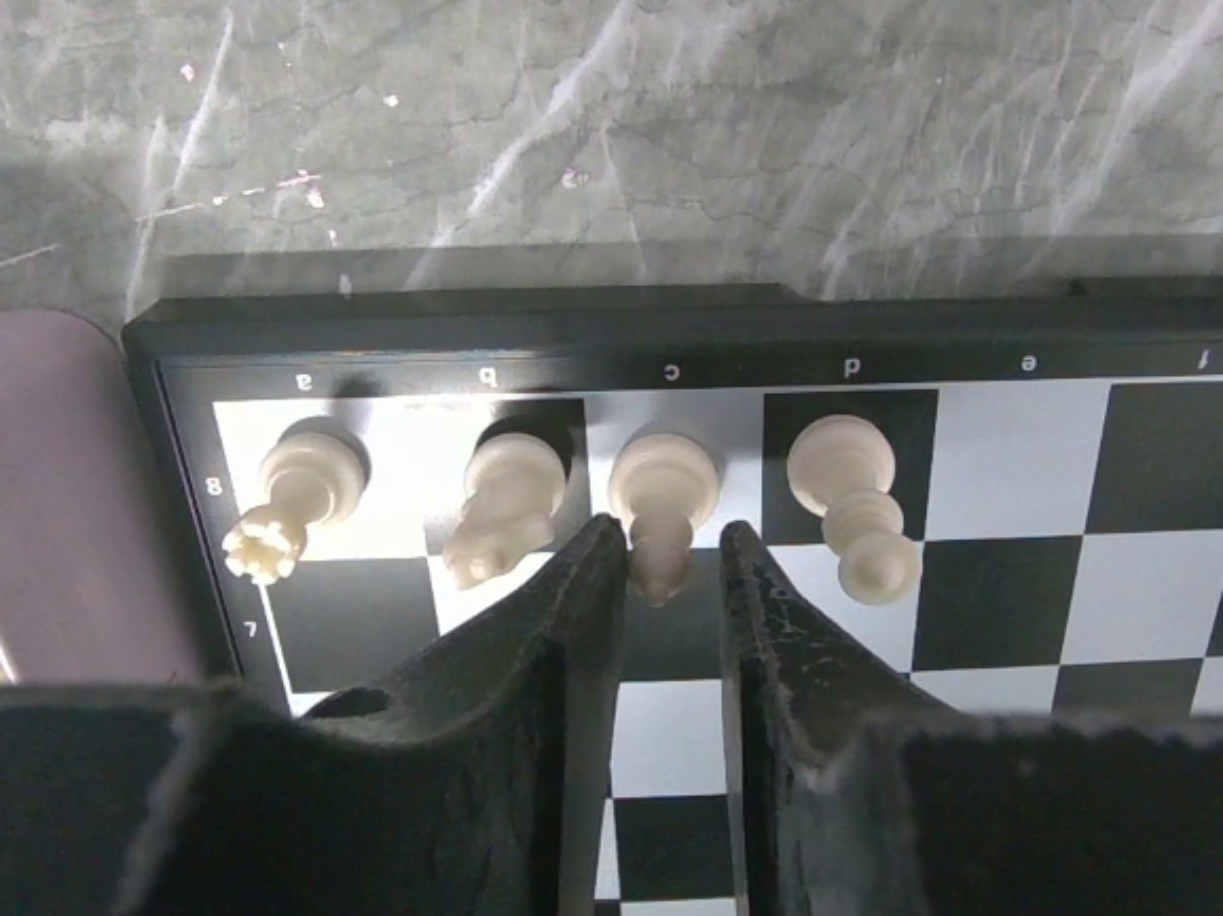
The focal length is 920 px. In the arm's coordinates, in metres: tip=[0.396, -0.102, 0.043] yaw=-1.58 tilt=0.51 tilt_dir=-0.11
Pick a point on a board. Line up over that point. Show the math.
Board: at (1126, 345)
Spot straight below the gripper: (671, 529)
Offset right in the picture ≈ 0.082 m
Offset up in the picture ≈ 0.025 m
Picture right, in the arm's axes = (cos(yaw), sin(yaw)) = (cos(-1.58), sin(-1.58)) = (-0.009, -1.000)
Picture up, in the arm's axes = (-sin(yaw), cos(yaw)) = (1.000, -0.009)
Move = offset right × picture right + offset up × picture up = 0.082 × (-0.009, -1.000) + 0.025 × (1.000, -0.009) = (0.024, -0.082) m
Target = tip + move = (0.396, -0.102) + (0.024, -0.082) = (0.420, -0.184) m
Length of the move = √(0.024² + (-0.082)²) = 0.085 m
Lined up before the move (within 0.02 m)? 0.085 ≥ 0.02, so no
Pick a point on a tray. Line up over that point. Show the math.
Tray: at (5, 460)
Spot straight below the gripper: (671, 529)
Offset right in the picture ≈ -0.101 m
Offset up in the picture ≈ 0.013 m
Picture right, in the arm's axes = (cos(yaw), sin(yaw)) = (cos(-1.58), sin(-1.58)) = (-0.009, -1.000)
Picture up, in the arm's axes = (-sin(yaw), cos(yaw)) = (1.000, -0.009)
Move = offset right × picture right + offset up × picture up = -0.101 × (-0.009, -1.000) + 0.013 × (1.000, -0.009) = (0.014, 0.101) m
Target = tip + move = (0.396, -0.102) + (0.014, 0.101) = (0.410, -0.001) m
Length of the move = √(0.014² + 0.101²) = 0.102 m
Lined up before the move (within 0.02 m)? 0.102 ≥ 0.02, so no
